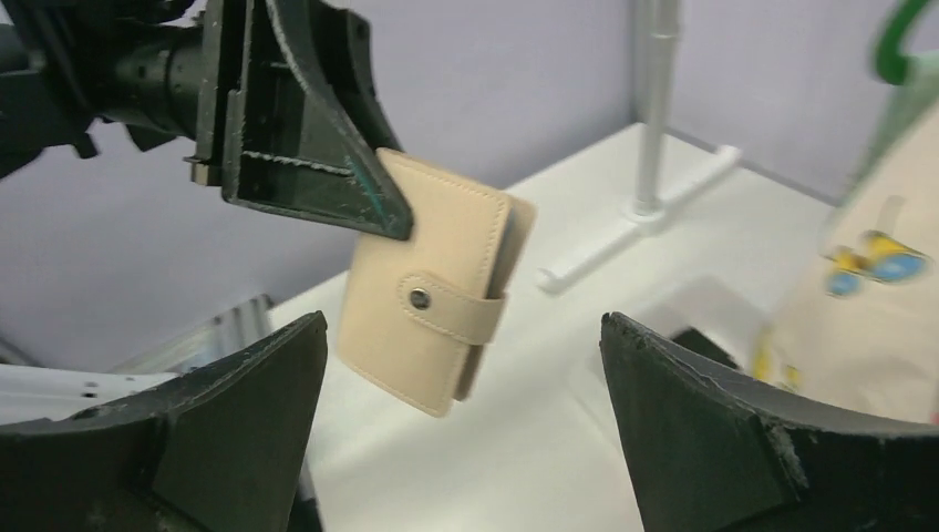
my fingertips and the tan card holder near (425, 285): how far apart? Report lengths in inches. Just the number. 2.1
